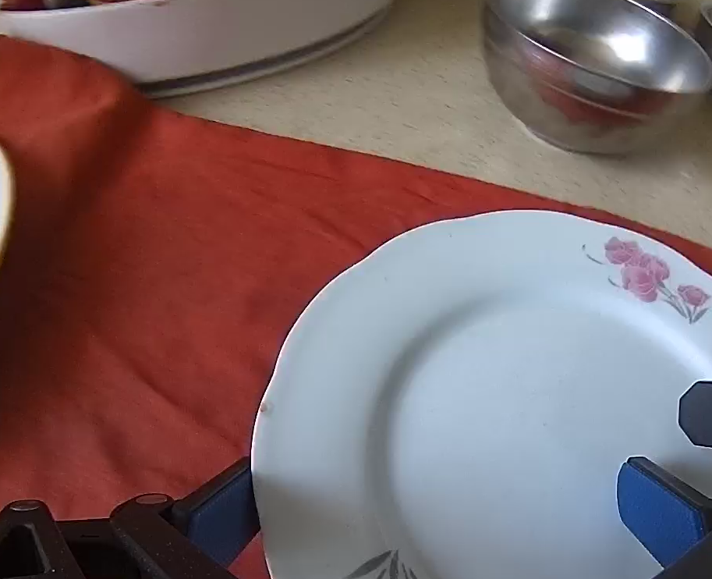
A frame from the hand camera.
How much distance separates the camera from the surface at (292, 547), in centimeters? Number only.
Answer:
12.5
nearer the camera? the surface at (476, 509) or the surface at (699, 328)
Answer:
surface at (476, 509)
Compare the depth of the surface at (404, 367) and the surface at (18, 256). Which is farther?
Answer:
surface at (18, 256)
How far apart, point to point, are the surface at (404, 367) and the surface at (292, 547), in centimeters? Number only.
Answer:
5.8
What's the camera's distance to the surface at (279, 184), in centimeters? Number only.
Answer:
23.5
